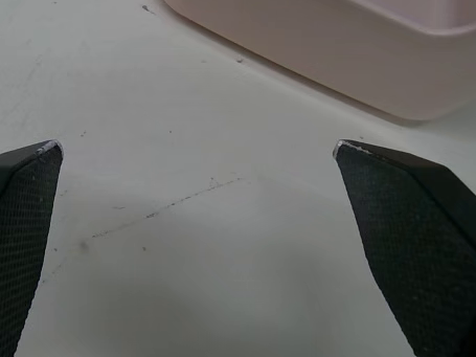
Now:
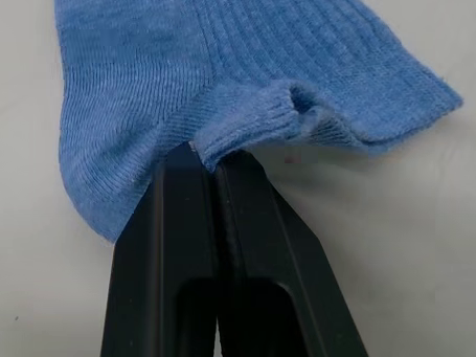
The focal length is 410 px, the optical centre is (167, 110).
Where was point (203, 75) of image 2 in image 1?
out of view
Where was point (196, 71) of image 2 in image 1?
out of view
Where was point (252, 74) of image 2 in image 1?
out of view
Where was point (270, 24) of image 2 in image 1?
out of view
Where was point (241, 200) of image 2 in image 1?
on the gripper
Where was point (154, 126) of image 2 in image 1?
out of view
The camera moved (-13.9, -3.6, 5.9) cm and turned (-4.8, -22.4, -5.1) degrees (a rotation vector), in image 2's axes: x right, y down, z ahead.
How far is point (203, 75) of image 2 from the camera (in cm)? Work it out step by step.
In image 1: out of view, so can't triangulate
Depth by eye ≈ 11.0 cm
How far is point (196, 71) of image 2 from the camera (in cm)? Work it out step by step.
In image 1: out of view, so can't triangulate
Depth by eye ≈ 11.0 cm
